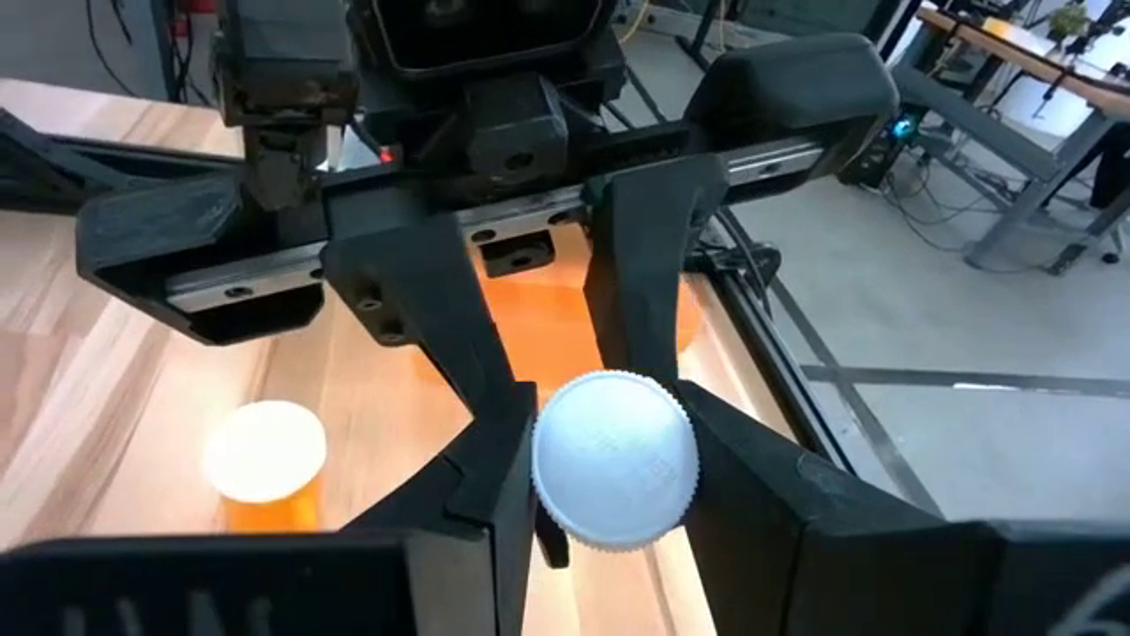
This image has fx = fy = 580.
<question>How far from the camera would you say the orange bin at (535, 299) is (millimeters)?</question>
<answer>I'd estimate 343 millimeters.</answer>
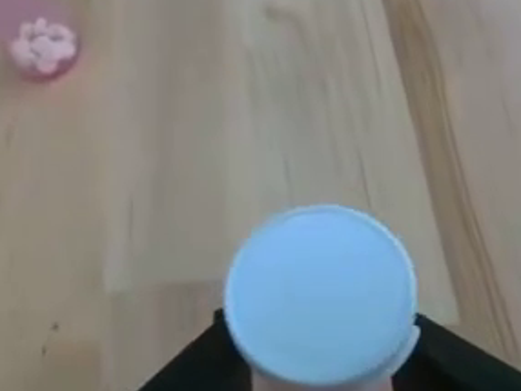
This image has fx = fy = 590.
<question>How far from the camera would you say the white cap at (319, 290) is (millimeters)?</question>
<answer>I'd estimate 82 millimeters.</answer>
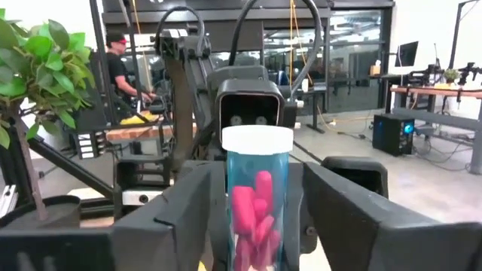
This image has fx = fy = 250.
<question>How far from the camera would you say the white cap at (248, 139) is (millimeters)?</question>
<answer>I'd estimate 89 millimeters.</answer>
